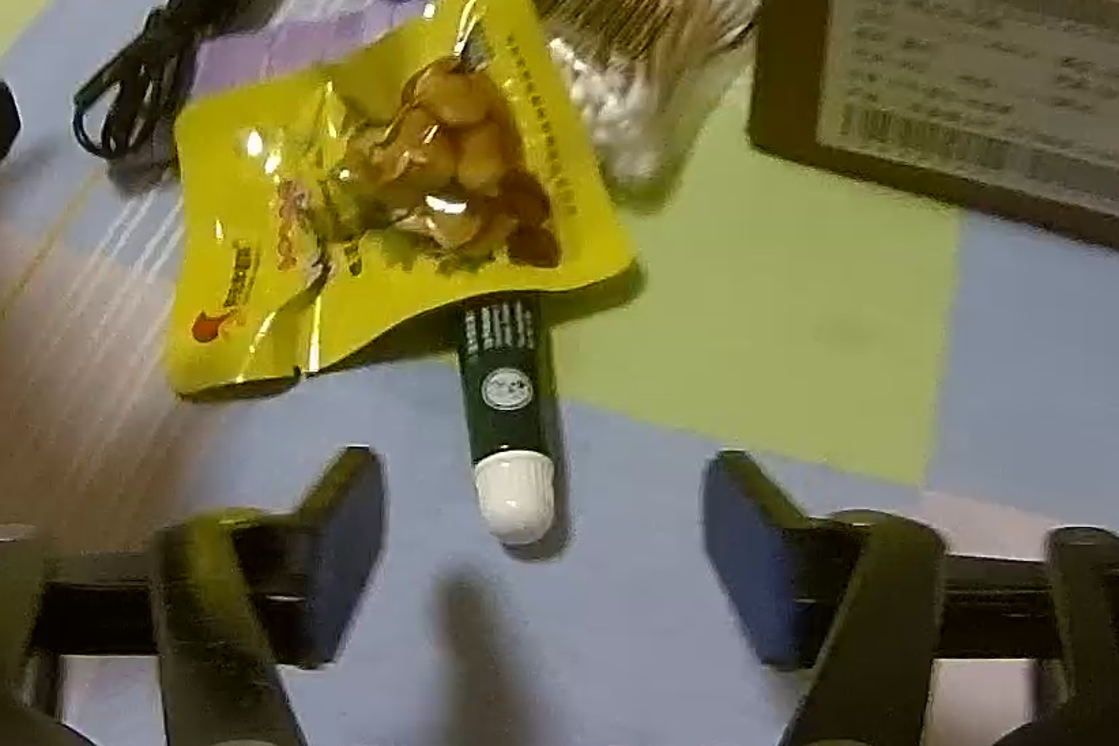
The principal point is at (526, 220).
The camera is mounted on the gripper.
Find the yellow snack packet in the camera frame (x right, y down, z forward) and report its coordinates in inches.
[-1.4, -0.4, 8.9]
